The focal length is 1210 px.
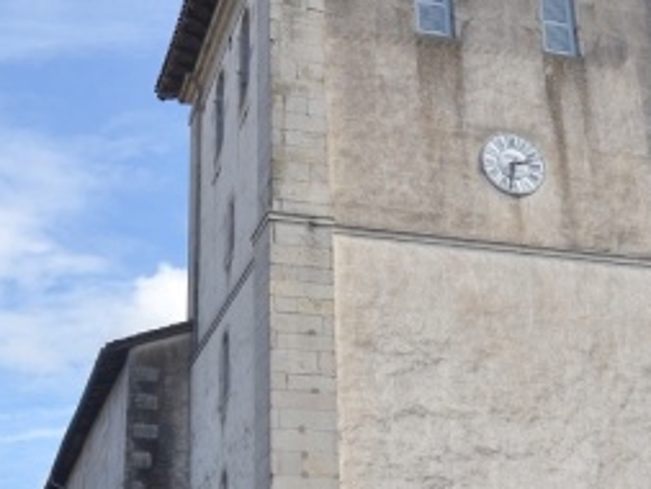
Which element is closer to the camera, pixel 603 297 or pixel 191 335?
pixel 603 297

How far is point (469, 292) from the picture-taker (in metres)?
17.9

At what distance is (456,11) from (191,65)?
7198 millimetres

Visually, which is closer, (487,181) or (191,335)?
(487,181)

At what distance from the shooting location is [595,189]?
19.3 meters

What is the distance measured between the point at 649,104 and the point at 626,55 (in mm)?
950

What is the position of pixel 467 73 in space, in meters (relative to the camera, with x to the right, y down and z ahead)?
(2.25, -2.72, 19.48)

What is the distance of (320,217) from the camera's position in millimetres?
17544

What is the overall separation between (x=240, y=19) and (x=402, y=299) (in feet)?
22.3

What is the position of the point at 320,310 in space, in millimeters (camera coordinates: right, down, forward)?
(-73, 920, 16947)

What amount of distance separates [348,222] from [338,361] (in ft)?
7.32

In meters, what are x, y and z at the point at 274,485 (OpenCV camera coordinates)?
(-0.68, 3.16, 15.80)

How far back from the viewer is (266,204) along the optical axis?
17.7 m

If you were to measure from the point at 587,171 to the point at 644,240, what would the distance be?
1.41m

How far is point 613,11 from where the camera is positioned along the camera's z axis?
20.9m

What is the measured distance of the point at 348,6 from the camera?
64.0ft

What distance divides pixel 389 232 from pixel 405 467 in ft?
11.5

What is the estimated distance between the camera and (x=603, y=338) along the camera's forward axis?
59.7ft

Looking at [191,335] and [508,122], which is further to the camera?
[191,335]

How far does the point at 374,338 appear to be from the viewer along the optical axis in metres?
17.2

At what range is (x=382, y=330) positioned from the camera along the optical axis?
681 inches
